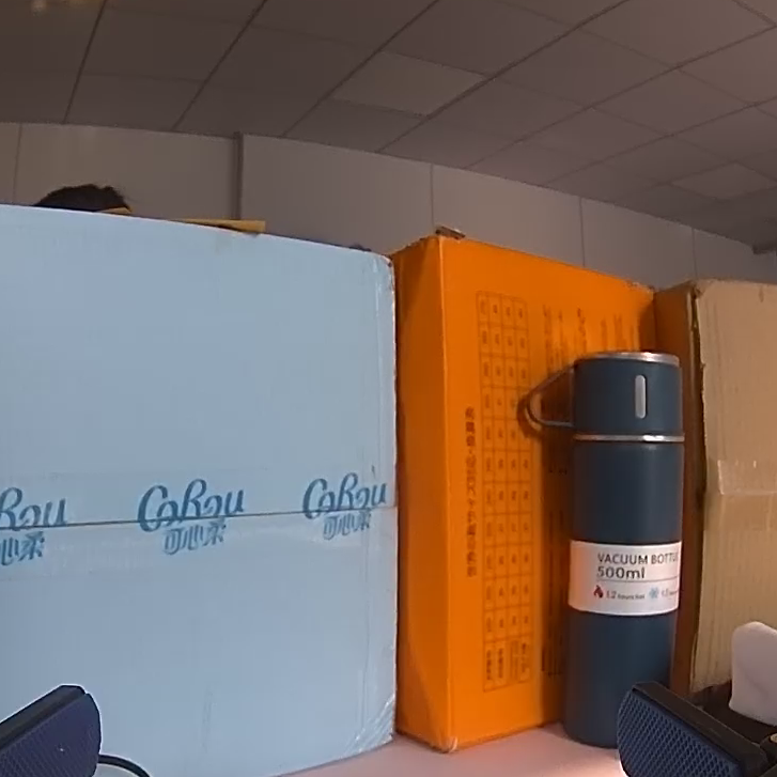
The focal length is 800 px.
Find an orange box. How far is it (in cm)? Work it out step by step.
Location: (492, 319)
Endpoints: (522, 254), (527, 728)
Span in pixels = sqrt((527 - 522)^2 + (728 - 254)^2) = 474 px
Physical span ≈ 27.8 cm
Depth = focal length * physical span / span in pixels = 800 * 27.8 / 474 = 46.9 cm
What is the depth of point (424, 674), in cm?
42.6
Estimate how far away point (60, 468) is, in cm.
31.6
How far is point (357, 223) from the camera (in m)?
4.213
